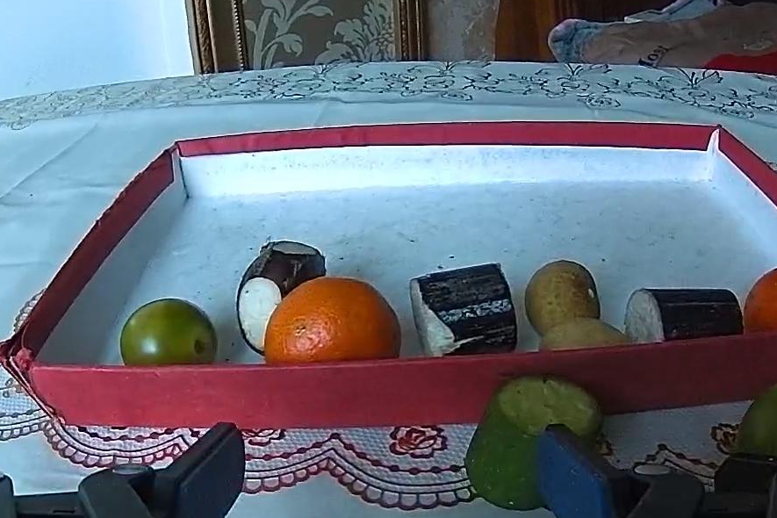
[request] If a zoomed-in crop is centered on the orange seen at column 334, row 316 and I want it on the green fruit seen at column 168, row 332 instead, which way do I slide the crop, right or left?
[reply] left
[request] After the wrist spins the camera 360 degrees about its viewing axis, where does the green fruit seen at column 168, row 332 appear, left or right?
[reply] left
